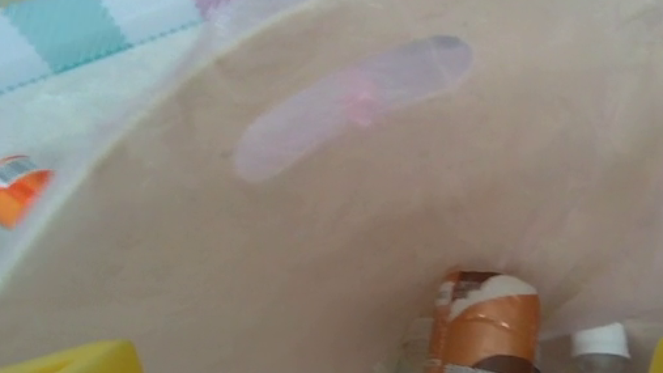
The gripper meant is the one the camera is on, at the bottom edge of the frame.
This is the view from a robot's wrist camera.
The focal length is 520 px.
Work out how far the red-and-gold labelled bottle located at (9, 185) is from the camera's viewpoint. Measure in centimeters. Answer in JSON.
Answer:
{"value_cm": 40.8}
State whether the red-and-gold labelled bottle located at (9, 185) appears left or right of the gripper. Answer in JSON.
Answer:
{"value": "left"}
